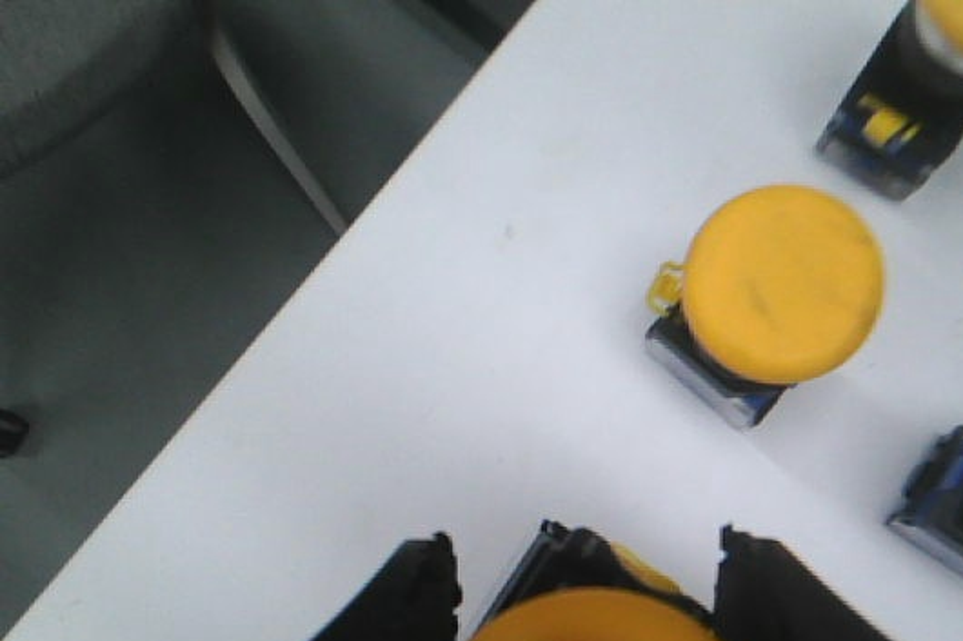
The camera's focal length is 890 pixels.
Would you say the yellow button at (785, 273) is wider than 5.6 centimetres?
No.
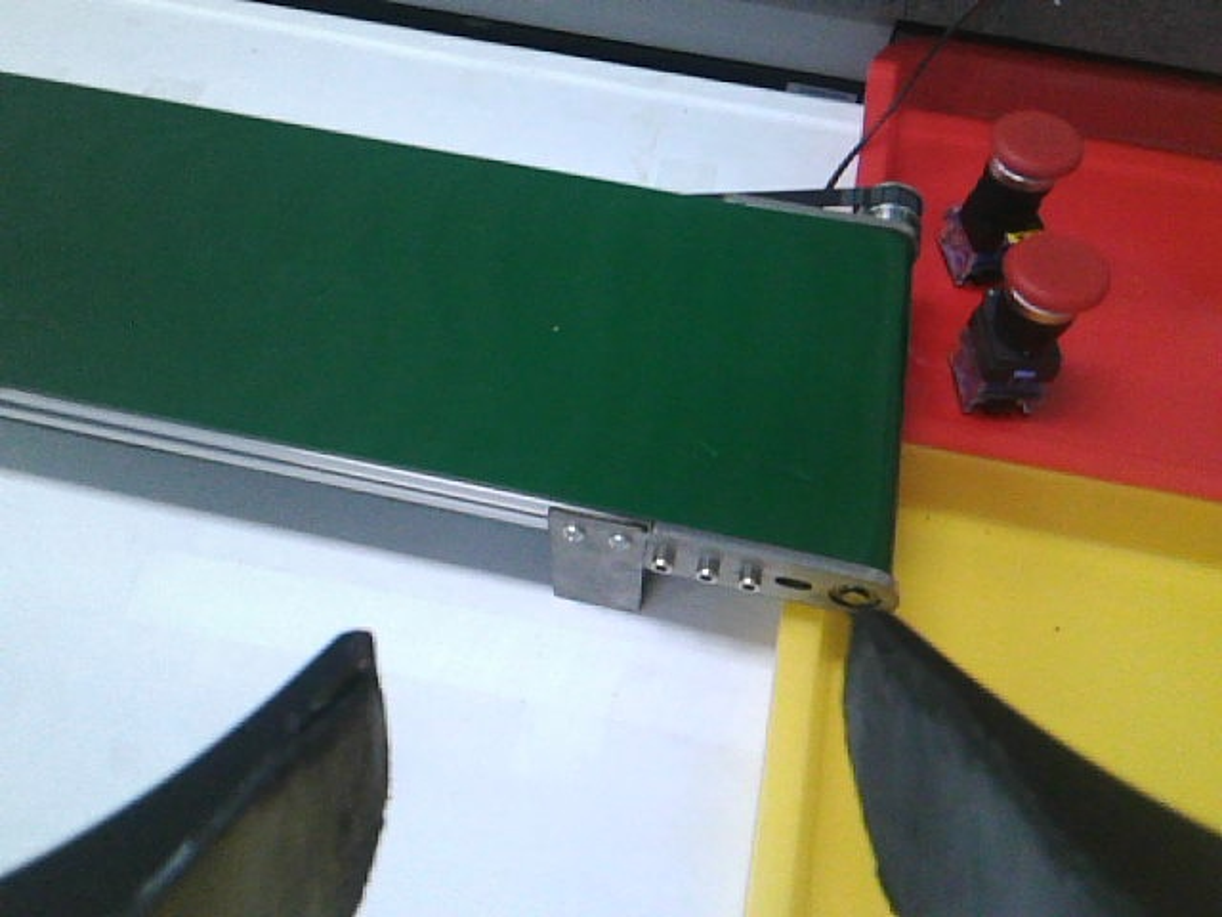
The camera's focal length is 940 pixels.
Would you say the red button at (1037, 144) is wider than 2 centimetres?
Yes.
